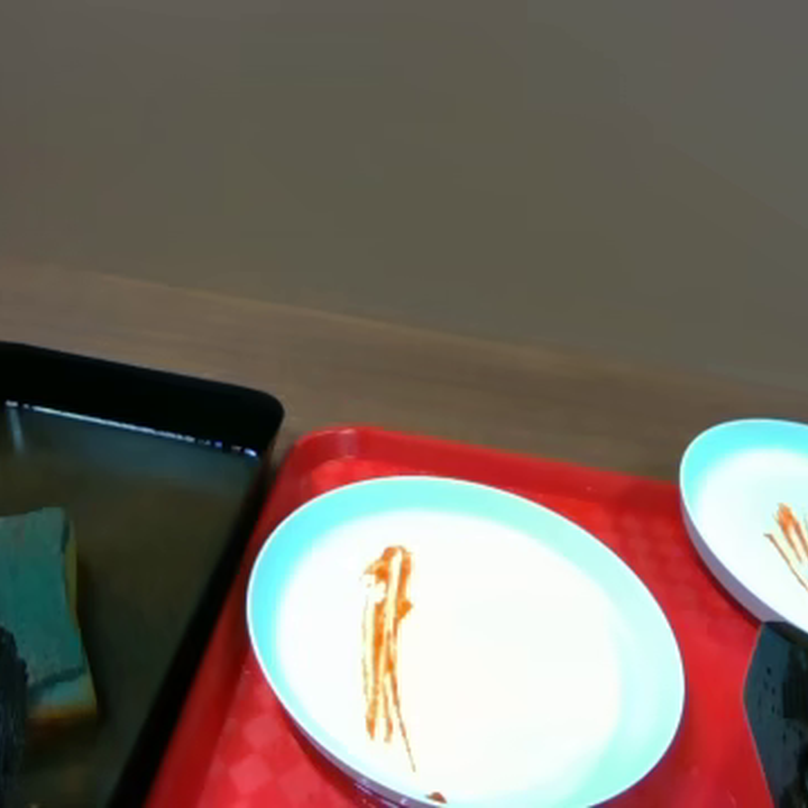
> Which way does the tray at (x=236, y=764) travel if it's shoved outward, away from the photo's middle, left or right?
Left.
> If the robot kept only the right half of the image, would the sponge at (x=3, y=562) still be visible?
No.
